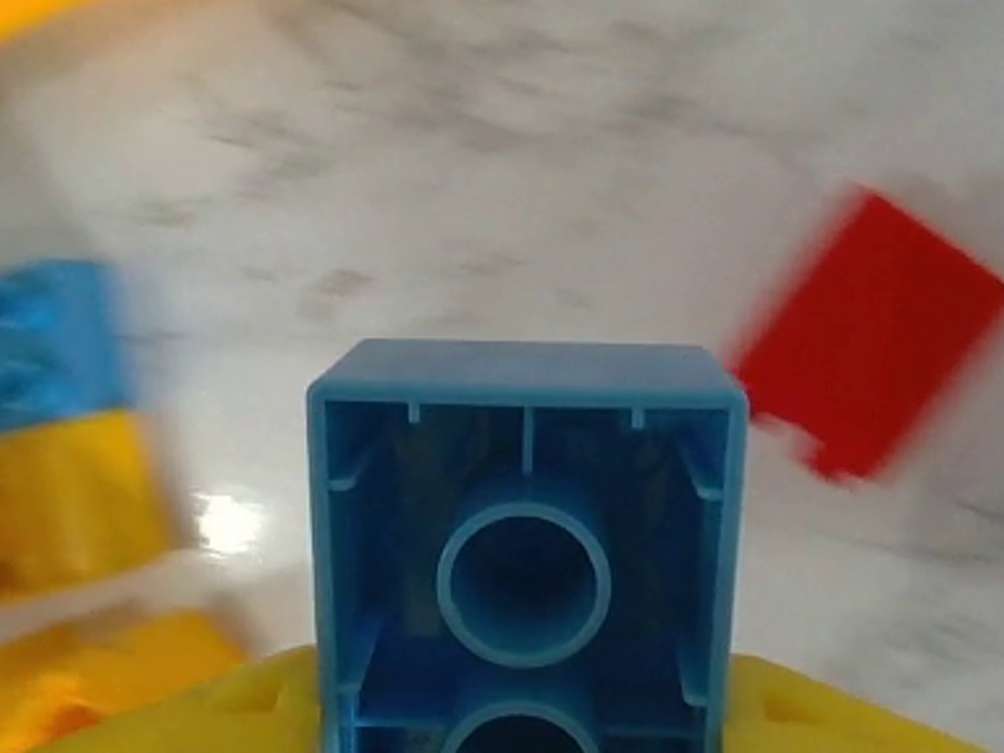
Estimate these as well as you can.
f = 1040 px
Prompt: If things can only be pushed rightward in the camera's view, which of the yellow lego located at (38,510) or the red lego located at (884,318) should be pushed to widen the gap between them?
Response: The red lego

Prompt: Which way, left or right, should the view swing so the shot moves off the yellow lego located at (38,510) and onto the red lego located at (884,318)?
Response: Right

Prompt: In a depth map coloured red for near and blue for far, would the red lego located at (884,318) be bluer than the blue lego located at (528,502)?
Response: Yes

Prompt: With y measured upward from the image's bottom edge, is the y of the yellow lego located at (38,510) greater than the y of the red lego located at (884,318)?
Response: No

